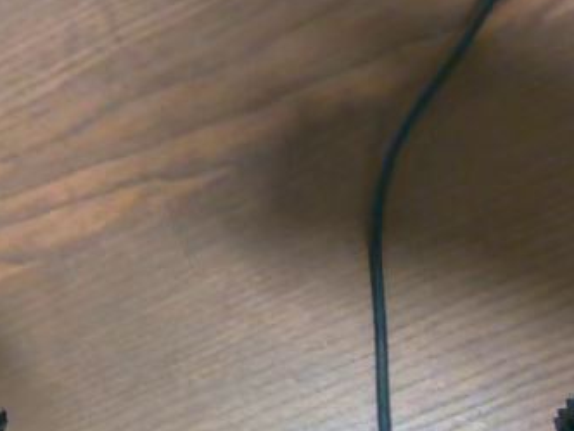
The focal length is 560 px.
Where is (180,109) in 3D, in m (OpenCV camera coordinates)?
(-0.048, -0.048, 0.256)

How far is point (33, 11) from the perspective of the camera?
0.284m

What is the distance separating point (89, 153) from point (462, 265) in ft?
0.565

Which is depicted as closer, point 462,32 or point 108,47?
point 462,32

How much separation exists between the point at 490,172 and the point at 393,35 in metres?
0.072

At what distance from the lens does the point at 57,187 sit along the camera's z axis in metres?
0.259

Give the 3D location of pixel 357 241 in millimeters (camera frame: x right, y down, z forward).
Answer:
(28, 11, 227)

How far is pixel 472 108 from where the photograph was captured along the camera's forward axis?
230 millimetres

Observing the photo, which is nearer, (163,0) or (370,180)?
(370,180)

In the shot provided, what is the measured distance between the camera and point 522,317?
20.9cm

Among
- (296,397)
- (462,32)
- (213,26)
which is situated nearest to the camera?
(296,397)

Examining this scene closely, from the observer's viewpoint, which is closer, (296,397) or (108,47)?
(296,397)

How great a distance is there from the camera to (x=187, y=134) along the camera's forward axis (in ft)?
0.828

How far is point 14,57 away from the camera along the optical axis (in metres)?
0.280

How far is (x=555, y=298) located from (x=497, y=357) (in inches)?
1.20

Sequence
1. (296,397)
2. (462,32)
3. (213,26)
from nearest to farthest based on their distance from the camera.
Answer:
(296,397)
(462,32)
(213,26)

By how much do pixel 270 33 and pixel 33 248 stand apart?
0.146 metres

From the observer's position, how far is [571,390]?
200 mm

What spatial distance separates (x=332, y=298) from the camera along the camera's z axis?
0.224 m

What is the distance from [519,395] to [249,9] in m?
0.197

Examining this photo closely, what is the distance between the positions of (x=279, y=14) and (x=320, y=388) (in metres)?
0.163

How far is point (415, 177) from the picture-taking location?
0.750 feet

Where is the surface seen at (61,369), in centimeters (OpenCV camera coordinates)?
(-9.9, 6.8, 24.0)
